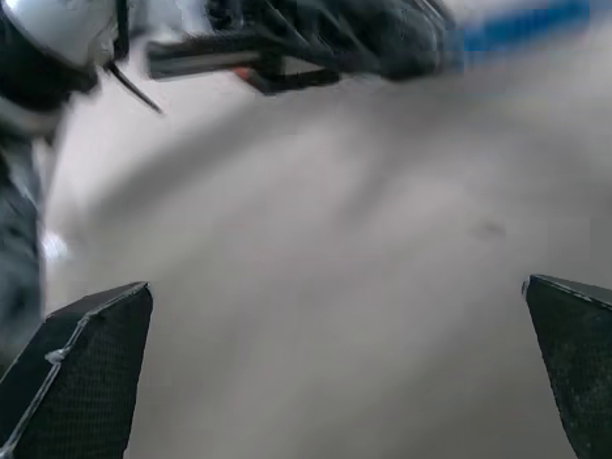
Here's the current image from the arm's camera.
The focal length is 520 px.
How far away does the spot at (411, 253) sit from the point where this was shot, in centimeters? -> 17.3 cm.
quick q: the spot at (307, 230) under 10 cm from the cam? Yes or no? -> No.
Is the spot at (358, 446) located more distant from the camera compared to the spot at (76, 195)? Yes or no? -> No.
Camera-wise, the spot at (340, 411) or the spot at (171, 17), which is closer? -> The spot at (340, 411).
